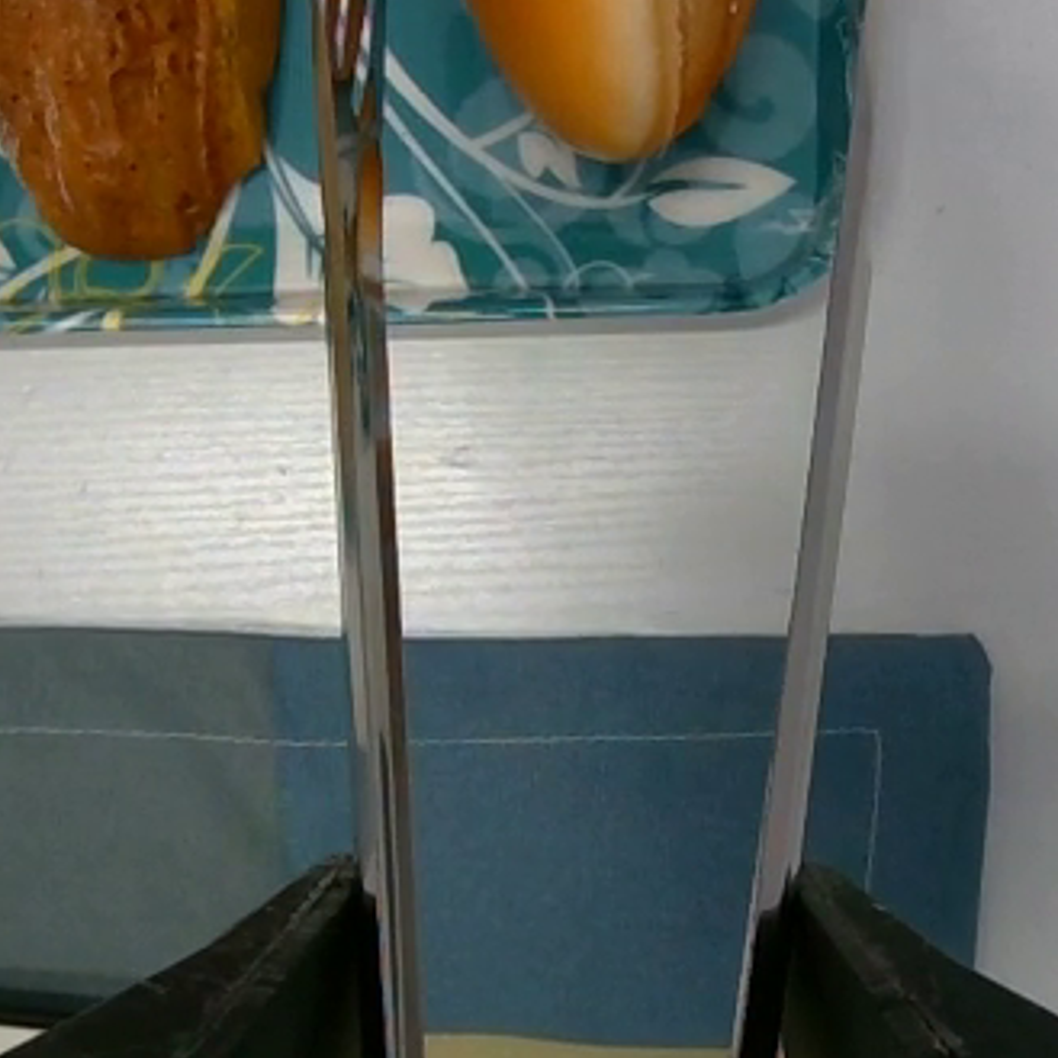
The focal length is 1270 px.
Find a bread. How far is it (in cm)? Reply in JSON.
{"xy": [599, 17], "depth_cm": 19.1}
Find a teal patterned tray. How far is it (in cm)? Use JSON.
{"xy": [792, 246], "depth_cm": 23.2}
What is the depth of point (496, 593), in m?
0.247
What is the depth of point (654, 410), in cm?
24.1
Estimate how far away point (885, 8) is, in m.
0.228
